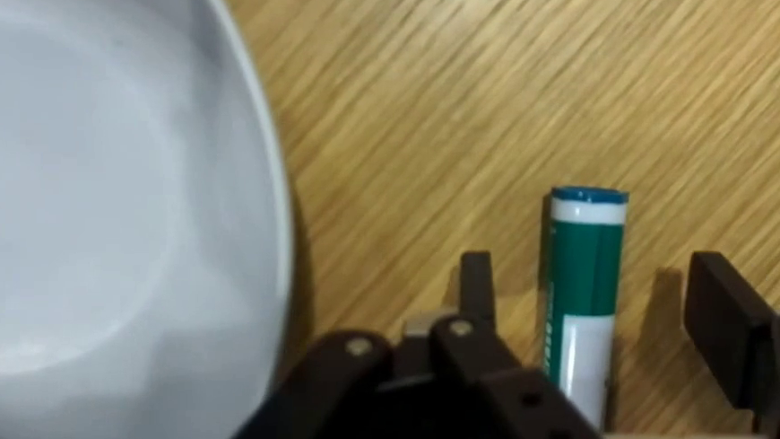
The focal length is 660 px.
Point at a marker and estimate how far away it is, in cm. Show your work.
Pixel: (590, 208)
Opposite edges: (547, 303), (615, 310)
Size in pixels = sqrt((615 - 547)^2 + (310 - 303)^2) = 68 px
True size ≈ 1.7 cm
Distance from the camera = focal length * true size / size in pixels = 660 * 1.7 / 68 = 16.5 cm
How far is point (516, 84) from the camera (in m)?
0.17
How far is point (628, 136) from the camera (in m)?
0.18
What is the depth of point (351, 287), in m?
0.17
